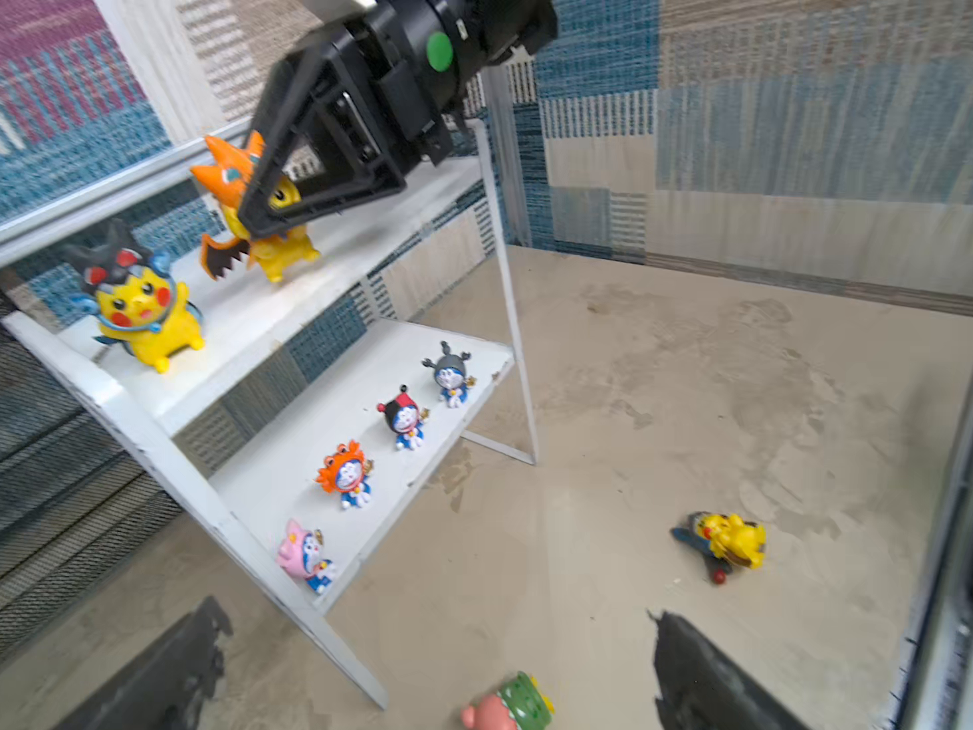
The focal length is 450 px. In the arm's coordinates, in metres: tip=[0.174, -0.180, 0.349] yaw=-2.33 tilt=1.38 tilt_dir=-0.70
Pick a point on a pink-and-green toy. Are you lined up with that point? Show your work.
Pink-and-green toy: pixel (508, 719)
Going straight down, the gripper lands: below the picture
Offset right in the picture ≈ -0.029 m
Offset up in the picture ≈ 0.076 m
Picture right, in the arm's axes = (cos(yaw), sin(yaw)) = (cos(-2.33), sin(-2.33)) = (-0.688, -0.725)
Picture up, in the arm's axes = (-sin(yaw), cos(yaw)) = (0.725, -0.688)
Move = offset right * picture right + offset up * picture up = -0.029 * (-0.688, -0.725) + 0.076 * (0.725, -0.688) = (0.075, -0.031) m
Goal = tip + move = (0.174, -0.180) + (0.075, -0.031) = (0.249, -0.211) m
Distance to move = sqrt(0.075^2 + (-0.031)^2) = 0.081 m
Lined up (within 0.02 m)? 0.081 >= 0.02, so no
